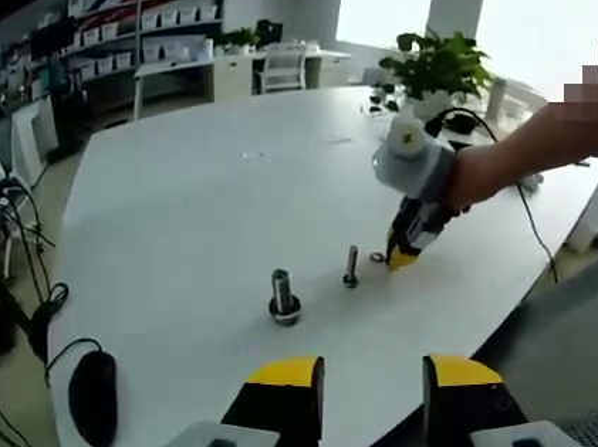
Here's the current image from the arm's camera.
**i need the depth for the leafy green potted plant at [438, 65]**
817 mm

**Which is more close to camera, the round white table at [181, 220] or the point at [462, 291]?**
the point at [462, 291]

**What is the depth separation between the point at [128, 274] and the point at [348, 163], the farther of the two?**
301 mm

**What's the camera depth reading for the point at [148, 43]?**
3386 mm

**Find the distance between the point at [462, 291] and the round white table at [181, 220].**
462 mm

